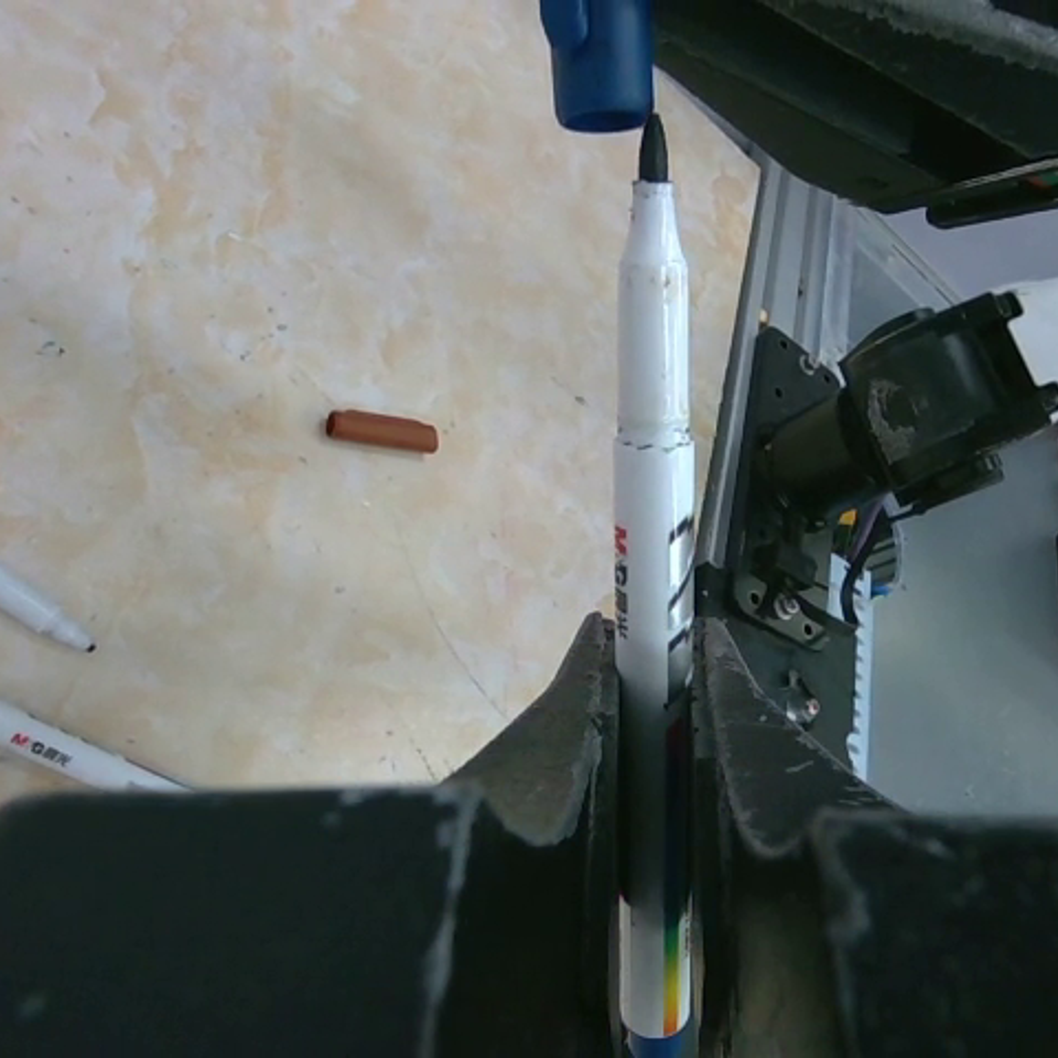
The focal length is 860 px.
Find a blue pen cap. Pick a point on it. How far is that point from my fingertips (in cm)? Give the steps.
Where the fingertips would meet: at (662, 641), depth ≈ 14.9 cm
Blue pen cap: at (598, 38), depth ≈ 8.6 cm
Forward = object depth − fingertip depth = 8.6 − 14.9 = -6.3 cm
Right of the fingertips ≈ -0.7 cm
Down from the fingertips ≈ -6.9 cm
Straight-line distance = √(forward² + right² + down²) = √((-6.3)² + (-0.7)² + (-6.9)²) = 9.4 cm
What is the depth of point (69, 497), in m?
0.26
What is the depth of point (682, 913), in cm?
11.9
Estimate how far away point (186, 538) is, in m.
0.28
